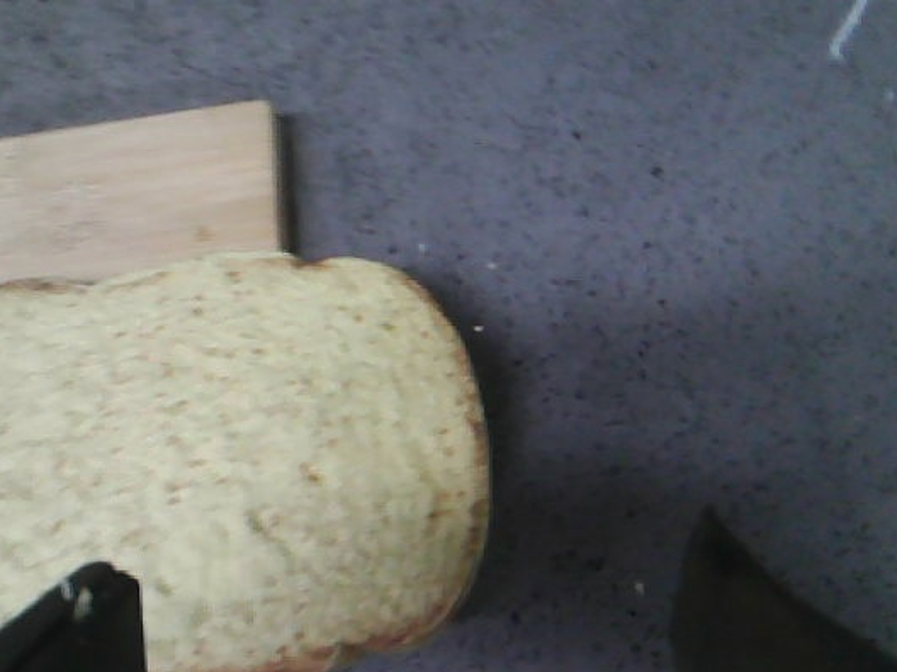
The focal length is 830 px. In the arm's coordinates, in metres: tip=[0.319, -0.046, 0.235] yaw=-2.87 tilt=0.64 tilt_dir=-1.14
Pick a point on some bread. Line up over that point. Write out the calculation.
Bread: pixel (247, 431)
Going straight down, the gripper lands at: (450, 619)
Error right in the picture ~ -0.053 m
Error up in the picture ~ 0.050 m
Picture right, in the arm's axes = (cos(yaw), sin(yaw)) = (cos(-2.87), sin(-2.87)) = (-0.963, -0.268)
Picture up, in the arm's axes = (-sin(yaw), cos(yaw)) = (0.268, -0.963)
Move = error right * picture right + error up * picture up = -0.053 * (-0.963, -0.268) + 0.050 * (0.268, -0.963) = (0.064, -0.034) m
New position = tip + move = (0.319, -0.046) + (0.064, -0.034) = (0.383, -0.080) m
Length of the move = sqrt(0.064**2 + (-0.034)**2) = 0.072 m
Lined up already (within 0.02 m)? 0.072 >= 0.02, so no
